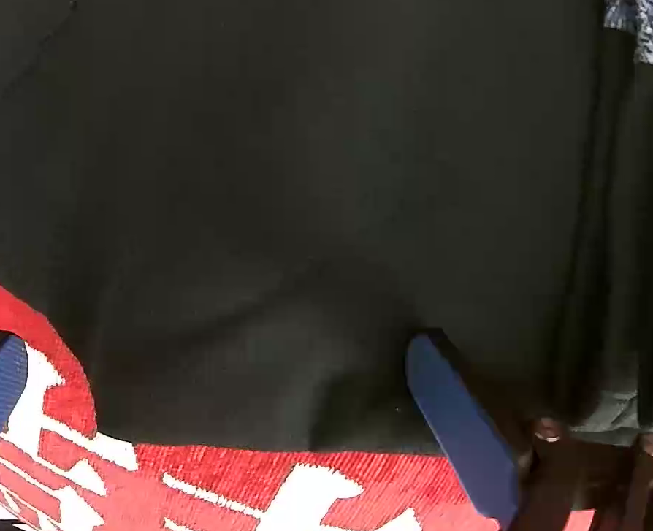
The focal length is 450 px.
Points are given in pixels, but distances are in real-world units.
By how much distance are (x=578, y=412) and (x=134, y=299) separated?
144mm

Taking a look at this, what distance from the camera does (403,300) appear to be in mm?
123

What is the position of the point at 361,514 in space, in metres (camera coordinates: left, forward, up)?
(-0.017, 0.145, -0.089)

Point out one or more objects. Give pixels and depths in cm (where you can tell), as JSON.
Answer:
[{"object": "red cover", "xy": [261, 512], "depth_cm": 14.8}, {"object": "pants", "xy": [226, 117], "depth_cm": 11.6}, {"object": "stacked pleats", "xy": [648, 176]}]

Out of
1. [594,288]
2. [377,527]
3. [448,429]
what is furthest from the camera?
[377,527]

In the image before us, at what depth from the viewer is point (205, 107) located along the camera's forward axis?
0.379 feet

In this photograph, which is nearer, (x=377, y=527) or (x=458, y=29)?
(x=458, y=29)

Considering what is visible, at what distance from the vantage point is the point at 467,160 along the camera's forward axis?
11.7 centimetres

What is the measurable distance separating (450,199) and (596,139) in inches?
2.02

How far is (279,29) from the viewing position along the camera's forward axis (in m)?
0.11

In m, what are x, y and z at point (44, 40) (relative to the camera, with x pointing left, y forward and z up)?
(0.090, 0.113, 0.074)

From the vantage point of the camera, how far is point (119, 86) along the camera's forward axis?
0.12 m

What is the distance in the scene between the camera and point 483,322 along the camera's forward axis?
0.12 meters

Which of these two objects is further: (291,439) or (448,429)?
(291,439)

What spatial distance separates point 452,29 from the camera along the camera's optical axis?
111mm

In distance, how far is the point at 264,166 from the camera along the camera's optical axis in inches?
4.61

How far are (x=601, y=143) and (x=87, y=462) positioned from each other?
0.21 metres

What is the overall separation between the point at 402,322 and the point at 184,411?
0.232 feet
